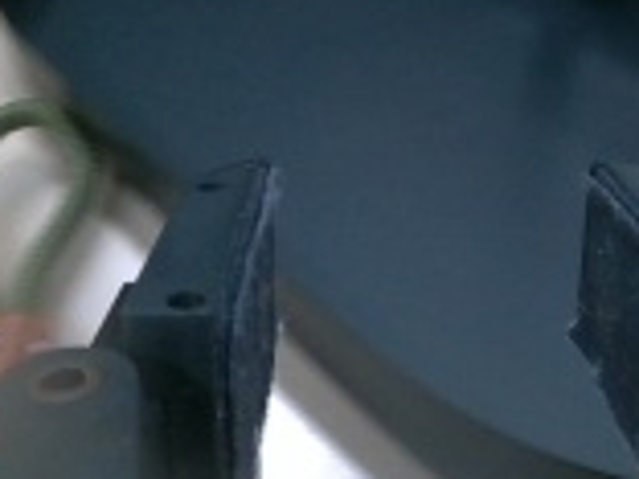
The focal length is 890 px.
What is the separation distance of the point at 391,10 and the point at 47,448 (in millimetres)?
216

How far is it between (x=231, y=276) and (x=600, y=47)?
187 mm

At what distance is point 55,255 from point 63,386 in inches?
5.64

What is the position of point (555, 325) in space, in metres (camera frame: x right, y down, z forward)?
(0.048, 0.017, 0.181)

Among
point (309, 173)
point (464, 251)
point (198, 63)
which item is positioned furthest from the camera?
point (198, 63)

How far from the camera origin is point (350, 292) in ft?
0.635

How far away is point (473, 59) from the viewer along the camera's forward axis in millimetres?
240

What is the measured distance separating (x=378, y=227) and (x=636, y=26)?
100 mm

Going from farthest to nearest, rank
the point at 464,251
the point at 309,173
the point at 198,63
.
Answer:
the point at 198,63, the point at 309,173, the point at 464,251

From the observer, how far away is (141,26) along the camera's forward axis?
26.9 cm

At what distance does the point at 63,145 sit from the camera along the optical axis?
231 millimetres

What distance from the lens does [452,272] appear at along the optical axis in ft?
0.636

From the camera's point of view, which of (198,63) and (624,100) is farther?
(198,63)

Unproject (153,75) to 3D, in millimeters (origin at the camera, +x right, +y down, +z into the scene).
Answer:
(-47, -47, 252)

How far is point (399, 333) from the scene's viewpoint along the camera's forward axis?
18.5 centimetres

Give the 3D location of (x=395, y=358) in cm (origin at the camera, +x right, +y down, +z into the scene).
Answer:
(1.3, 1.9, 14.9)

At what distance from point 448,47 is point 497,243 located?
2.85 inches

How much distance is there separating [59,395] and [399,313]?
0.413 feet

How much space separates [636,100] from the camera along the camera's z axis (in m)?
0.221

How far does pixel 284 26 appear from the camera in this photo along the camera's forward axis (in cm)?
26.0

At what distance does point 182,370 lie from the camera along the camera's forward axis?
0.072 meters
